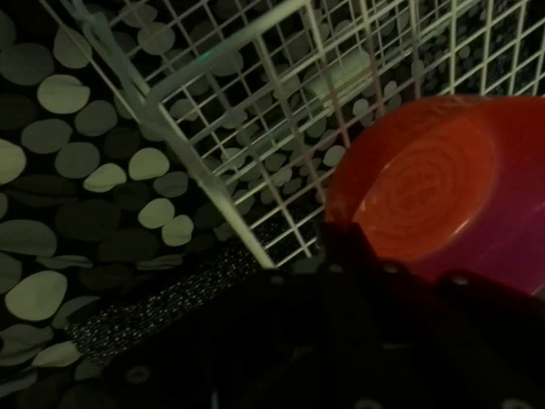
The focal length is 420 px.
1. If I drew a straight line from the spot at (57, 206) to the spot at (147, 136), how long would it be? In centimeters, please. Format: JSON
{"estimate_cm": 15.4}
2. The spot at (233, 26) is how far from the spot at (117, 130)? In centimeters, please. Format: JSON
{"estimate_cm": 20.5}
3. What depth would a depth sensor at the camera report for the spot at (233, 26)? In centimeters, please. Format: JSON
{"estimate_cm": 53.3}
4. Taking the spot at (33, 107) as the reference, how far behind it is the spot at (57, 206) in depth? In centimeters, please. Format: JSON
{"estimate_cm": 8.3}
